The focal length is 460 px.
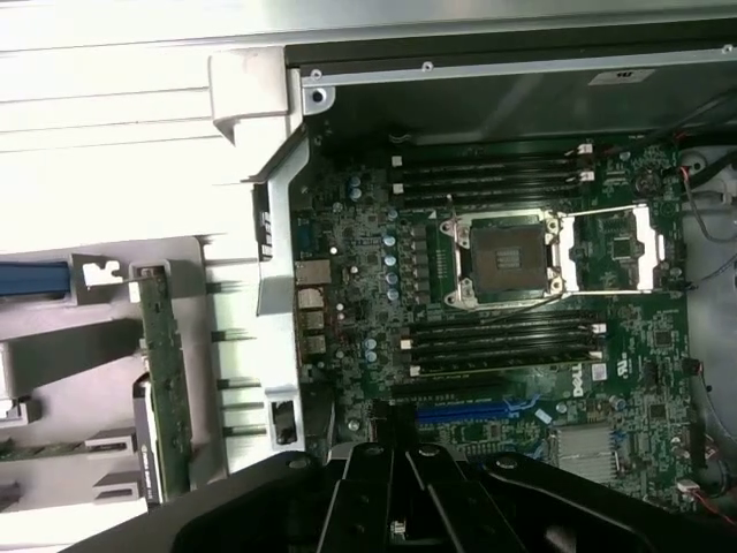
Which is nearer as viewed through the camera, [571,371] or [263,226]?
[263,226]

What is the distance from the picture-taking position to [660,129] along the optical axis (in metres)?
0.35

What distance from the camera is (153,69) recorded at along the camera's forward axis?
0.36m

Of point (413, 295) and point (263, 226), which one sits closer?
point (263, 226)

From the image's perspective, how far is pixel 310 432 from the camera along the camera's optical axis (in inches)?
9.87

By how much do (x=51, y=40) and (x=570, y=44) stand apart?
0.39 meters

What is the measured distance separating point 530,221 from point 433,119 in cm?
12.1

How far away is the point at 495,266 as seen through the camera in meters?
0.35

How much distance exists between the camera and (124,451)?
343 mm

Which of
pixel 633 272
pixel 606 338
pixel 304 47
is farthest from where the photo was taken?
pixel 606 338

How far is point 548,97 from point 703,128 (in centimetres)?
17.4

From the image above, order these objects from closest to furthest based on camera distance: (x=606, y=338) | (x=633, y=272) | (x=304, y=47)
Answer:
(x=304, y=47) < (x=633, y=272) < (x=606, y=338)

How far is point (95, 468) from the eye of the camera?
365 mm

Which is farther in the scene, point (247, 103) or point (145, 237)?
point (145, 237)

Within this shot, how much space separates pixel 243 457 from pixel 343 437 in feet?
0.29

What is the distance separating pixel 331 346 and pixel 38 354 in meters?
0.19

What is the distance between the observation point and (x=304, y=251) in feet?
1.13

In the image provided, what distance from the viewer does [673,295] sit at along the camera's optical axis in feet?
1.18

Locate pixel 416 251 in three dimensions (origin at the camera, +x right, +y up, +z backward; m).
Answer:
(0.038, 0.023, -0.349)

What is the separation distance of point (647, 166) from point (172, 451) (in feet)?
1.34

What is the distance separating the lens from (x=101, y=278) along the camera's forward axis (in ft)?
1.15

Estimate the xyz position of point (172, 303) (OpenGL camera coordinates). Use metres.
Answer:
(-0.158, -0.017, -0.366)

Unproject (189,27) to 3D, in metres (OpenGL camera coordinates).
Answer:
(-0.143, 0.205, -0.361)
